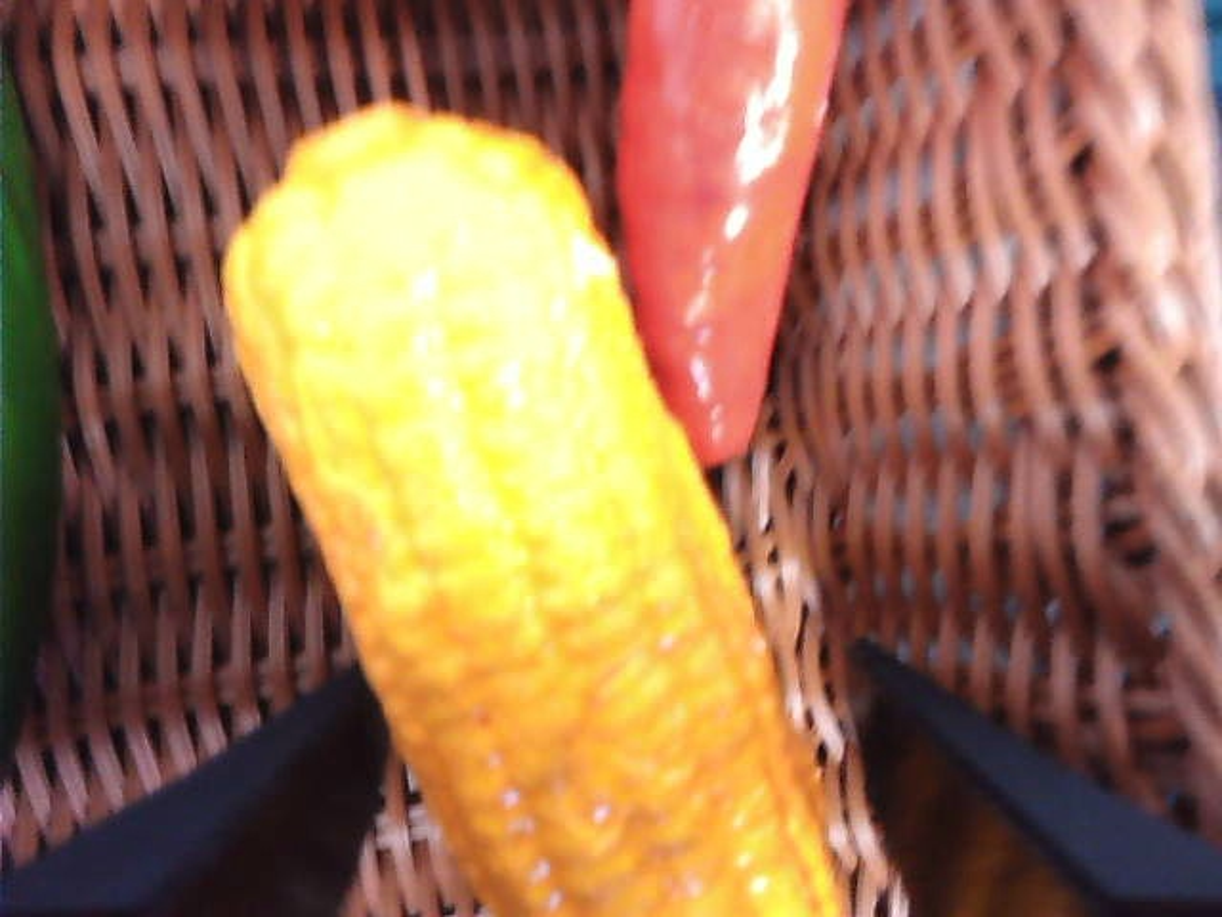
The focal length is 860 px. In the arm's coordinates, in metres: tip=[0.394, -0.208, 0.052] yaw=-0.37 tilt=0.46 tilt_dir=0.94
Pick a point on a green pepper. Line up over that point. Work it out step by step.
Green pepper: at (27, 325)
Where the gripper would land: (632, 668)
Gap right in the picture ~ -0.078 m
Gap up in the picture ~ 0.045 m
Picture right, in the arm's axes = (cos(yaw), sin(yaw)) = (cos(-0.37), sin(-0.37)) = (0.932, -0.362)
Picture up, in the arm's axes = (-sin(yaw), cos(yaw)) = (0.362, 0.932)
Move = gap right * picture right + gap up * picture up = -0.078 * (0.932, -0.362) + 0.045 * (0.362, 0.932) = (-0.056, 0.070) m
New position = tip + move = (0.394, -0.208) + (-0.056, 0.070) = (0.338, -0.138) m
Distance to move = sqrt((-0.056)**2 + 0.070**2) = 0.090 m
Lined up before moving (within 0.02 m)? 0.090 >= 0.02, so no
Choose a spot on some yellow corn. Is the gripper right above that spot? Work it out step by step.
Yellow corn: at (493, 472)
Where the gripper would land: (632, 668)
Gap right in the picture ~ -0.019 m
Gap up in the picture ~ 0.025 m
Picture right, in the arm's axes = (cos(yaw), sin(yaw)) = (cos(-0.37), sin(-0.37)) = (0.932, -0.362)
Picture up, in the arm's axes = (-sin(yaw), cos(yaw)) = (0.362, 0.932)
Move = gap right * picture right + gap up * picture up = -0.019 * (0.932, -0.362) + 0.025 * (0.362, 0.932) = (-0.009, 0.030) m
New position = tip + move = (0.394, -0.208) + (-0.009, 0.030) = (0.385, -0.178) m
Distance to move = sqrt((-0.009)**2 + 0.030**2) = 0.031 m
Lined up (within 0.02 m)? 0.031 >= 0.02, so no
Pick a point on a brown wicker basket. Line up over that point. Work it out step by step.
Brown wicker basket: at (978, 486)
Where the gripper would land: (632, 668)
Gap right in the picture ~ 0.043 m
Gap up in the picture ~ 0.025 m
Picture right, in the arm's axes = (cos(yaw), sin(yaw)) = (cos(-0.37), sin(-0.37)) = (0.932, -0.362)
Picture up, in the arm's axes = (-sin(yaw), cos(yaw)) = (0.362, 0.932)
Move = gap right * picture right + gap up * picture up = 0.043 * (0.932, -0.362) + 0.025 * (0.362, 0.932) = (0.049, 0.008) m
New position = tip + move = (0.394, -0.208) + (0.049, 0.008) = (0.443, -0.200) m
Distance to move = sqrt(0.049**2 + 0.008**2) = 0.050 m
Lined up before moving (within 0.02 m)? 0.050 >= 0.02, so no
